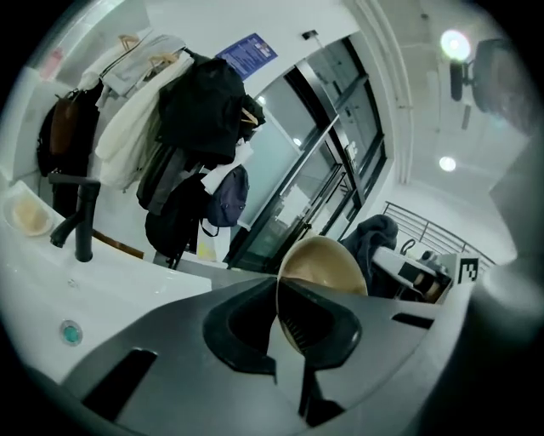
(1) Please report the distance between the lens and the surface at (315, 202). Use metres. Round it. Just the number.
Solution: 2.1
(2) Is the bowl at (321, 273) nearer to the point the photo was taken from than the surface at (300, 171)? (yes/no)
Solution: yes
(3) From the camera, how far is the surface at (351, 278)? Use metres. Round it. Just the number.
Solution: 0.1
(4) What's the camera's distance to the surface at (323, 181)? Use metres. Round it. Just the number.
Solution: 2.1
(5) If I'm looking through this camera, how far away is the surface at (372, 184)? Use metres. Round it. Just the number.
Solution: 3.2
